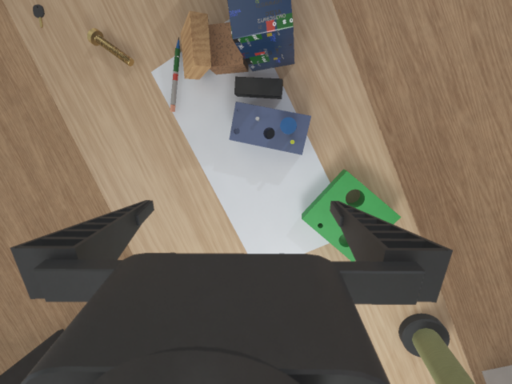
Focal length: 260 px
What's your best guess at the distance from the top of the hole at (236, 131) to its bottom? 0.6 cm
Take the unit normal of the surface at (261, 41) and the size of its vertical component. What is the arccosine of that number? 90°
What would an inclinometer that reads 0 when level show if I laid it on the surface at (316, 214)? 0°
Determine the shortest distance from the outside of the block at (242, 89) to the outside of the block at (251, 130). 1.6 cm
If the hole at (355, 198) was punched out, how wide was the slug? 3.4 cm
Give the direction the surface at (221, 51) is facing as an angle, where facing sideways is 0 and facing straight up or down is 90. 90°
